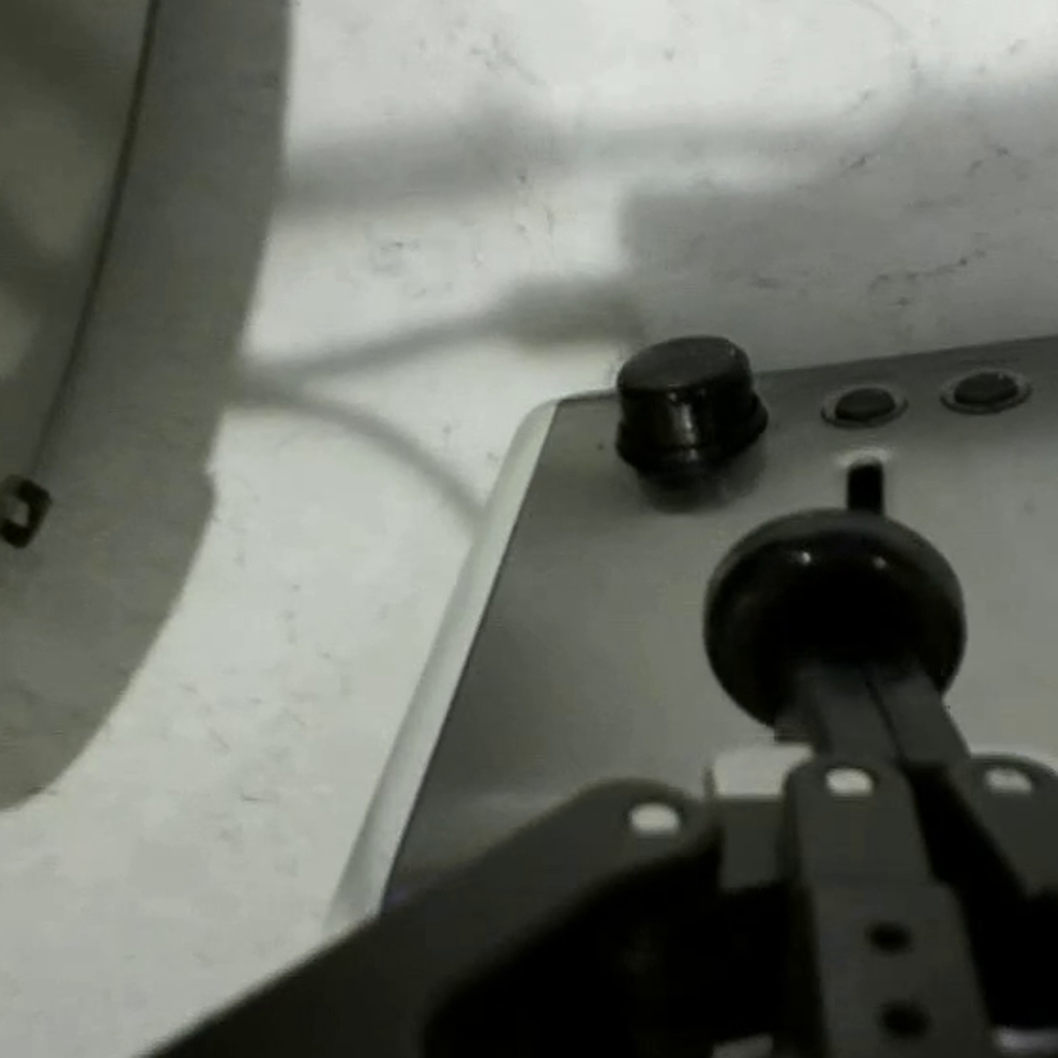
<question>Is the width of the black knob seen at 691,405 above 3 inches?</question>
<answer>No.</answer>
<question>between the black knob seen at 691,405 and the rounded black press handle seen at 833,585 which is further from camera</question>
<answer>The black knob.</answer>
